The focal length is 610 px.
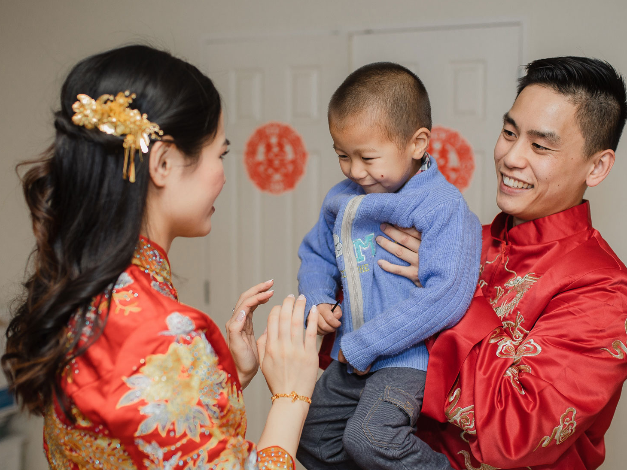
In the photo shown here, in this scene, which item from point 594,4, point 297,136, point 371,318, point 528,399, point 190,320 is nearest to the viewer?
point 190,320

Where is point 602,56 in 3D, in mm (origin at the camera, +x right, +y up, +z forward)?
(1305, 804, 2707)

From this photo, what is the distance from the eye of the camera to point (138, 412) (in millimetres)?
971

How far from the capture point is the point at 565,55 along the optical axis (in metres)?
2.79

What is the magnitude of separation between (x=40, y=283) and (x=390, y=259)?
0.80m

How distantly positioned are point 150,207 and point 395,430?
708 mm

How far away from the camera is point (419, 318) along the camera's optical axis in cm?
137

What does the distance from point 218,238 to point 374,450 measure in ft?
7.28

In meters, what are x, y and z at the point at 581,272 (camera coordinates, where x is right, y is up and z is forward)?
(0.62, -0.09, 1.39)

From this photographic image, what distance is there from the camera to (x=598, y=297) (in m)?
1.34

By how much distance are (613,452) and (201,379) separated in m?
2.49

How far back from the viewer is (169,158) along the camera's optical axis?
3.71ft

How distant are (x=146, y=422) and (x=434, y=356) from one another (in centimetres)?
69

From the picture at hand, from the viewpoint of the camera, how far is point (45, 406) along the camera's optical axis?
1102 mm

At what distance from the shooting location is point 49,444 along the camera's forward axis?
1.17 metres

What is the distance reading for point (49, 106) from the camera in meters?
3.67

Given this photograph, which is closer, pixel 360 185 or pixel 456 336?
pixel 456 336

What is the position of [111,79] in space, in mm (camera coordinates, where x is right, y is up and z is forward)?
(-350, 269, 1079)

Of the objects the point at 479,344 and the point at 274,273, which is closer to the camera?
the point at 479,344

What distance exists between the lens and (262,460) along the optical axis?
3.74 feet

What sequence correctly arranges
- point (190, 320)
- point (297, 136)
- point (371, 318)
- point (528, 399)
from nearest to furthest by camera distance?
point (190, 320) < point (528, 399) < point (371, 318) < point (297, 136)

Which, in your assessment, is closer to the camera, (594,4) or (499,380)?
(499,380)

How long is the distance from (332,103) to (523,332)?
75 centimetres
